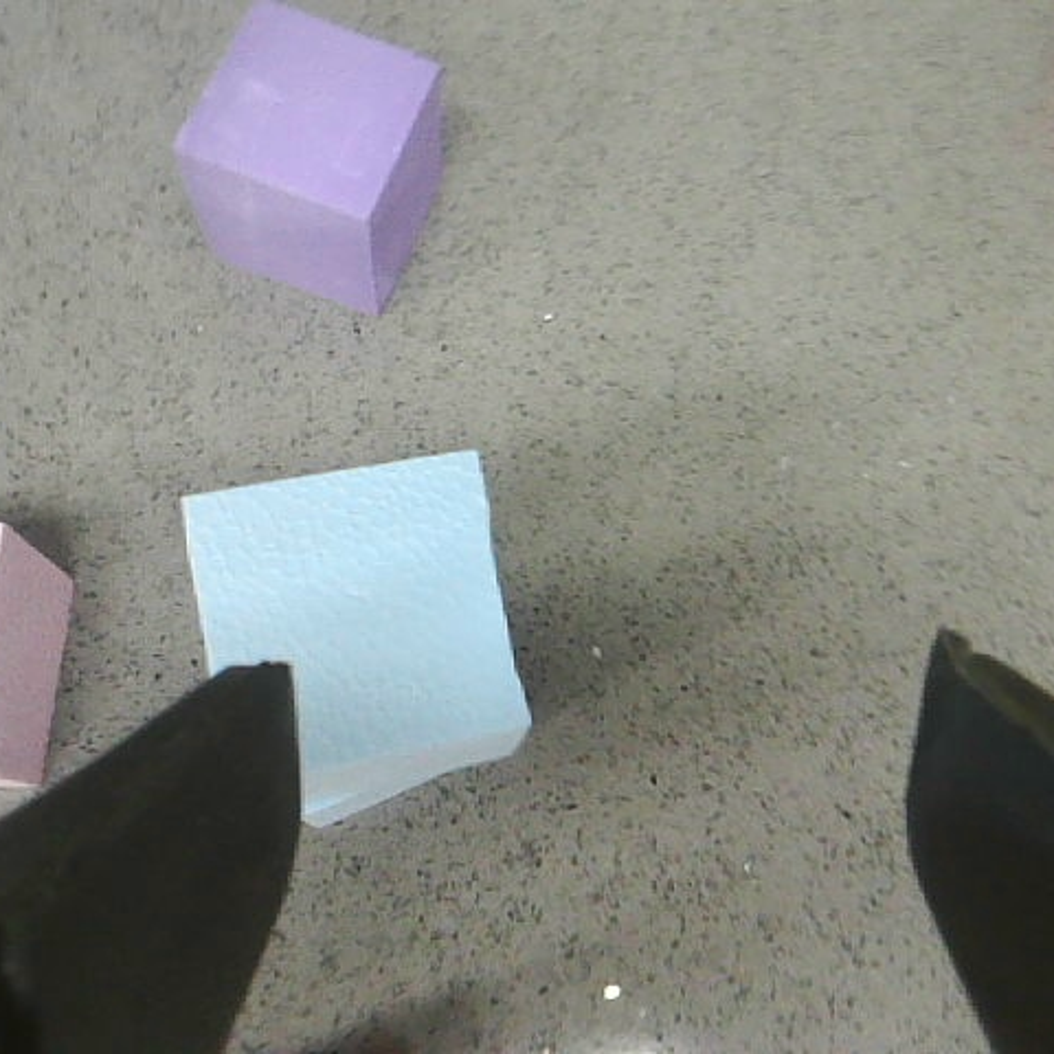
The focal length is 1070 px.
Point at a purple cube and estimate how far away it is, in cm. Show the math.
Pixel: (308, 148)
Endpoints: (194, 110), (430, 199)
Size in the image = sqrt((430 - 194)^2 + (199 - 110)^2) = 252 px
Physical size: about 8.0 cm
Depth = focal length * physical size / size in the image = 1070 * 8.0 / 252 = 34.0 cm
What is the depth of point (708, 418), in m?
0.372
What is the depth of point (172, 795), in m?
0.082
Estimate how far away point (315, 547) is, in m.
0.214
